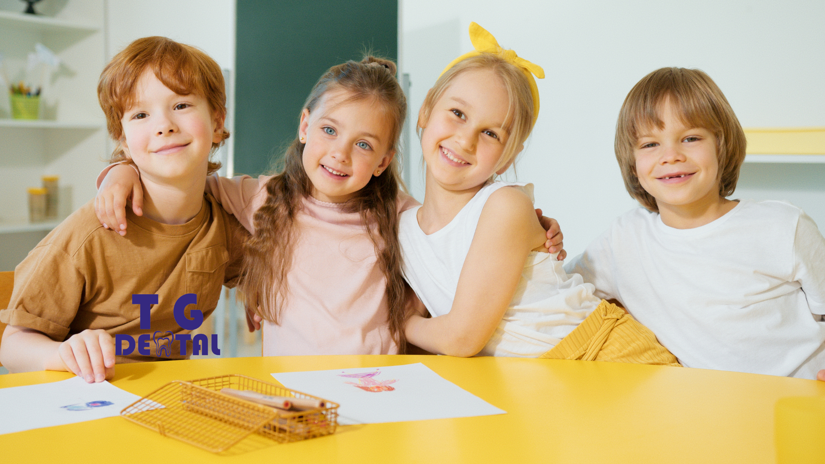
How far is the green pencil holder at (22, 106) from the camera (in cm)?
282.4
